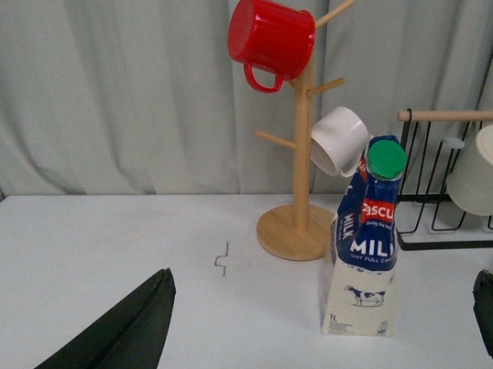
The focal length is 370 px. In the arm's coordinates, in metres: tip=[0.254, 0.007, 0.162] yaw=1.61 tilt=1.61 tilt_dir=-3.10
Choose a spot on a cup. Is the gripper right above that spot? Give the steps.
Cup: pixel (270, 35)
Where the gripper would land: below the image
Error right in the image ≈ -0.022 m
Error up in the image ≈ 0.307 m
Image right, in the arm's axes = (cos(yaw), sin(yaw)) = (cos(1.61), sin(1.61)) = (-0.039, 0.999)
Image up, in the arm's axes = (-sin(yaw), cos(yaw)) = (-0.999, -0.039)
Move = error right * image right + error up * image up = -0.022 * (-0.039, 0.999) + 0.307 * (-0.999, -0.039) = (-0.306, -0.034) m
Goal = tip + move = (0.254, 0.007) + (-0.306, -0.034) = (-0.052, -0.027) m
Length of the move = sqrt((-0.306)^2 + (-0.034)^2) = 0.308 m
Lined up (within 0.02 m)? 0.308 >= 0.02, so no
